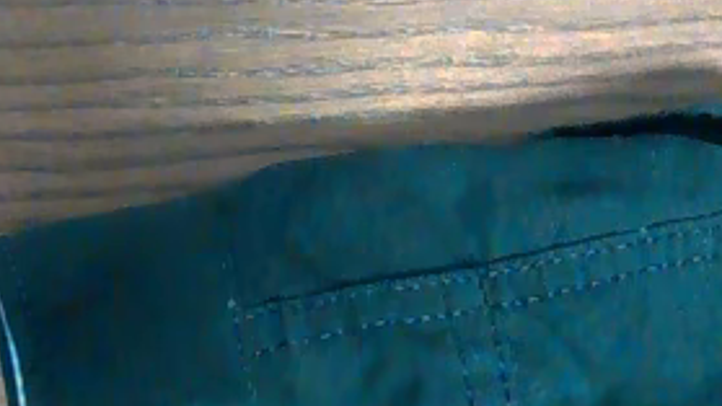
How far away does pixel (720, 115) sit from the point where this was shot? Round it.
About 19 cm.

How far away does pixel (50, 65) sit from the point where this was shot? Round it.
About 16 cm.

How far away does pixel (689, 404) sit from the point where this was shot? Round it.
About 18 cm.

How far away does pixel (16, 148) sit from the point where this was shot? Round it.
About 16 cm.

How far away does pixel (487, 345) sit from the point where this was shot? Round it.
About 16 cm.

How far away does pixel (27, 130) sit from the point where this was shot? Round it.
About 16 cm.

